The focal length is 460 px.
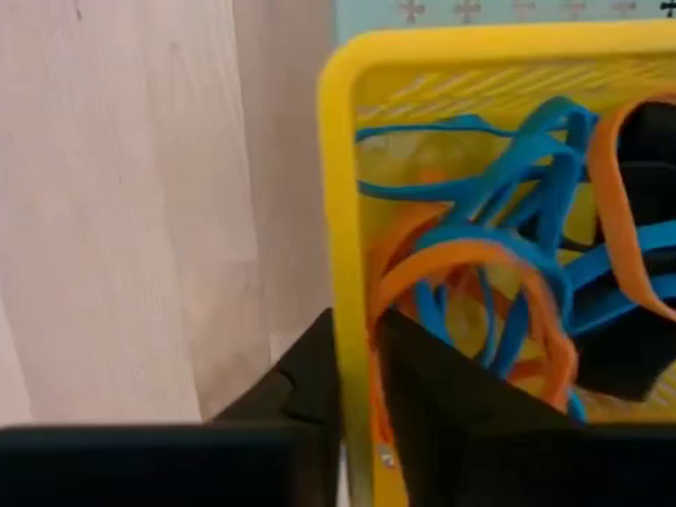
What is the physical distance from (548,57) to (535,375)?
84 mm

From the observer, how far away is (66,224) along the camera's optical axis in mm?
238

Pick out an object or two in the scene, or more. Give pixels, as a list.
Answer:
- yellow mesh tray (551, 85)

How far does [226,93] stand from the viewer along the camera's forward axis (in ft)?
0.787

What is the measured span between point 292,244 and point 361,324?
7.60 inches

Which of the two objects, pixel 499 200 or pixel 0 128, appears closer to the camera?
pixel 499 200

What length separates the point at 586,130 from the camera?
0.114 metres

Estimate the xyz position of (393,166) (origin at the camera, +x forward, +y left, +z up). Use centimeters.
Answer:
(18.3, -2.2, 3.4)

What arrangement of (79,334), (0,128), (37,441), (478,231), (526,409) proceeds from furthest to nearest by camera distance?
(79,334) → (0,128) → (478,231) → (526,409) → (37,441)

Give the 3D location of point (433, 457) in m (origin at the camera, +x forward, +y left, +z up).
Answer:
(0.073, -0.015, -0.032)

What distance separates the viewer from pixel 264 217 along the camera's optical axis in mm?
261

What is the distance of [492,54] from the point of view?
73 mm

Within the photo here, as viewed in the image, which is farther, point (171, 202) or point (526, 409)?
point (171, 202)

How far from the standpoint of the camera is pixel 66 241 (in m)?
0.240

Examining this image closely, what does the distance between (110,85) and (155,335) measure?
13.9 cm

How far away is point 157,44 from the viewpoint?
22.6cm

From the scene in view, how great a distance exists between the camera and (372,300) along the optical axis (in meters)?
0.108

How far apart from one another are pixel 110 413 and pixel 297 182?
0.585ft
